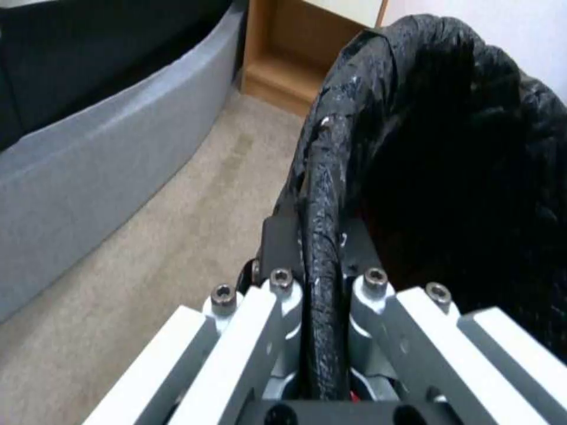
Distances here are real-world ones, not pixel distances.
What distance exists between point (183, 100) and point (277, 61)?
21.97 inches

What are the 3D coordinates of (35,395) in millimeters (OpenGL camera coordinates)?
(-339, -187, -389)

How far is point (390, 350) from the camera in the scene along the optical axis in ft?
0.25

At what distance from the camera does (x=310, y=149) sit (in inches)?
4.61

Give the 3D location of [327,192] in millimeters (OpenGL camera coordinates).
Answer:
(16, 5, -104)

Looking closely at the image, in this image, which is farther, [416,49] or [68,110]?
[68,110]

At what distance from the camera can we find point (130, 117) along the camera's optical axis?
1.687ft

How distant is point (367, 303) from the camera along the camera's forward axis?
81 millimetres

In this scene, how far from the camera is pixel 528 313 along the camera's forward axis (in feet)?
0.66

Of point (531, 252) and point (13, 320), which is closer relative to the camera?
point (531, 252)

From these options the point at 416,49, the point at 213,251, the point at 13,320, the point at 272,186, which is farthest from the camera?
the point at 272,186

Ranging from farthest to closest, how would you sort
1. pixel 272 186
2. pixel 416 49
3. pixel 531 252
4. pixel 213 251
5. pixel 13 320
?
pixel 272 186
pixel 213 251
pixel 13 320
pixel 531 252
pixel 416 49

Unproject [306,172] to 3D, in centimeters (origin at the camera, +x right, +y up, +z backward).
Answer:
(0.9, 1.2, -11.6)

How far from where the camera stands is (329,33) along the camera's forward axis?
3.821ft

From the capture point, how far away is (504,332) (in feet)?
0.22

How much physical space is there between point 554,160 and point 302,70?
1.01 metres

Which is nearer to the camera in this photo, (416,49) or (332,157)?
(332,157)

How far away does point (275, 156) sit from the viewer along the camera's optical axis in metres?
0.85

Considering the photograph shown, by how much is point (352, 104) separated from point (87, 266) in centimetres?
55.9

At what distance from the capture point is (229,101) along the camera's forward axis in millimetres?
974

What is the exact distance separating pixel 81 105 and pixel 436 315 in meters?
0.55

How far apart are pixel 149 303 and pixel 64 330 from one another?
0.12m

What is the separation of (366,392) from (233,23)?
95.9cm
